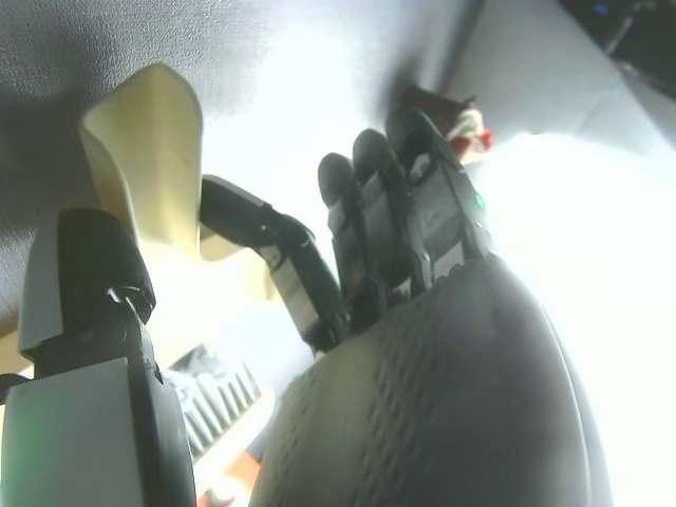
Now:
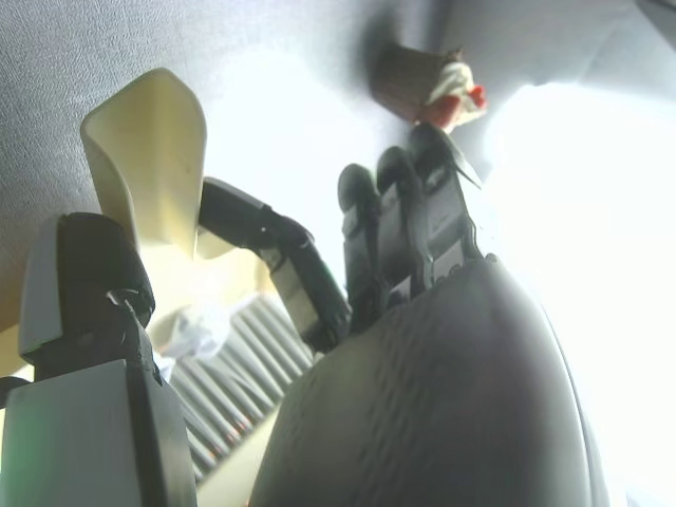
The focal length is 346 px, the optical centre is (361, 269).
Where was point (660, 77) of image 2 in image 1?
[639, 141]
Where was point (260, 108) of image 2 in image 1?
[303, 131]
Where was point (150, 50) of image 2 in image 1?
[233, 73]
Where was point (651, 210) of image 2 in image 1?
[621, 253]
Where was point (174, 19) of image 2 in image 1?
[257, 49]
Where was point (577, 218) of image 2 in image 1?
[555, 254]
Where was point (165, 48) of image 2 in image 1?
[244, 72]
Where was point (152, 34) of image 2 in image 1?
[238, 60]
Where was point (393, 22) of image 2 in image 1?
[416, 65]
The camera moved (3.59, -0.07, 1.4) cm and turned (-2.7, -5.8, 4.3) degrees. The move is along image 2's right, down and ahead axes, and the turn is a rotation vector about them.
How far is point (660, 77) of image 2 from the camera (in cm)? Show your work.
Match in image 1: (639, 141)
Lens distortion: too large to triangulate
Depth ~ 23.2 cm
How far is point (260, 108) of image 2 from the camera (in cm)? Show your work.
Match in image 1: (303, 131)
Lens distortion: small
With the camera's turn undone = (303, 131) rotated by (2.7, 5.8, -4.3) degrees = (327, 117)
Parallax in x = 327 - 260 = 67 px
Pixels from centre = 327 - 361 = -34 px
Depth = (focal length * move right - pixels from centre * move ahead) / parallax = (346 * 3.59 - (-34) * 1.4) / 67 = (1242.14 - (-47.6)) / 67 = 1289.74 / 67 = 19.2 cm
